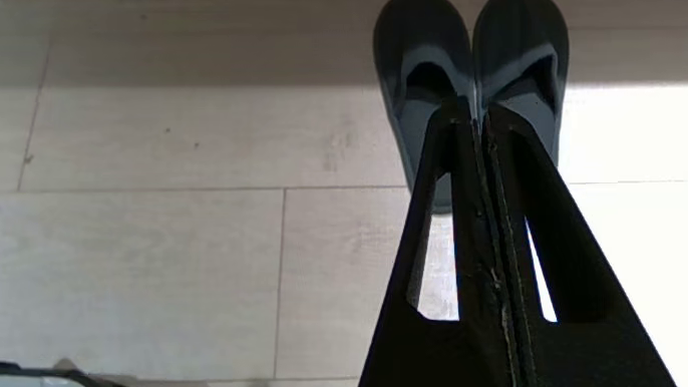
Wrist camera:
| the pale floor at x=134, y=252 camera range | 0.729 m |
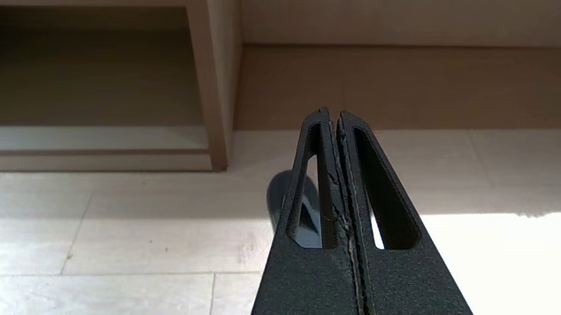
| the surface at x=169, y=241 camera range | 0.860 m |
